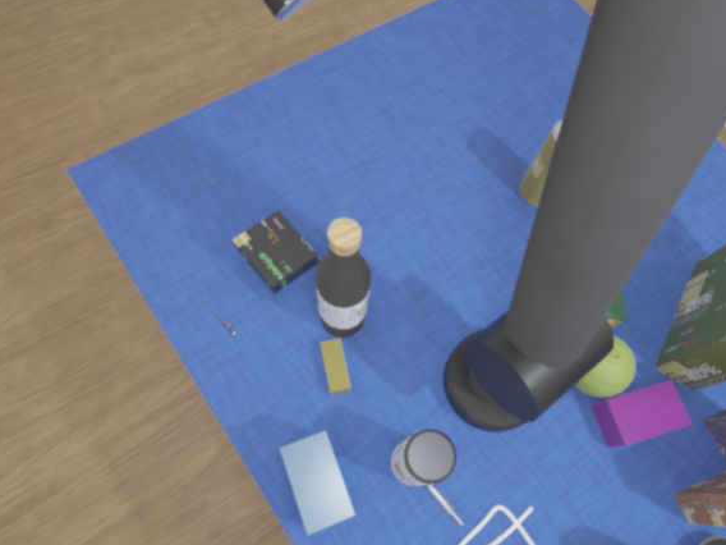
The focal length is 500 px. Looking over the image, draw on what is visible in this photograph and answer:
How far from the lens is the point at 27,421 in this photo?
1344mm

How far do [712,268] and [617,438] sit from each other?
0.917ft

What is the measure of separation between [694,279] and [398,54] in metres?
0.58

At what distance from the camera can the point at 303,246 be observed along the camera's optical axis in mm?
674

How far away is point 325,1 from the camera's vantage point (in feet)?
6.67

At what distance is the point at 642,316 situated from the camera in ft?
2.24

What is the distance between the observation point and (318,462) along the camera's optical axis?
49.6cm

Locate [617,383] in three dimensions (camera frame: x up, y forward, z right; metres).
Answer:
(-0.134, 0.577, 0.308)

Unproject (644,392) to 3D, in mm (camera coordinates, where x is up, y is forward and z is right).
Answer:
(-149, 595, 353)

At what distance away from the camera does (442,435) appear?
47.7 cm

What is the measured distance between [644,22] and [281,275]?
0.51m

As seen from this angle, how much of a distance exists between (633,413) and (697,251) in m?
0.31

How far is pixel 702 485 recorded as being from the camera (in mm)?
575

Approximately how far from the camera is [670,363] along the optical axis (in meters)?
0.62

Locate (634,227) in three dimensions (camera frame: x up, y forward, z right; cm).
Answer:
(2.6, 27.9, 15.5)

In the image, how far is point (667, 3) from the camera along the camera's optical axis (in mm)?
191
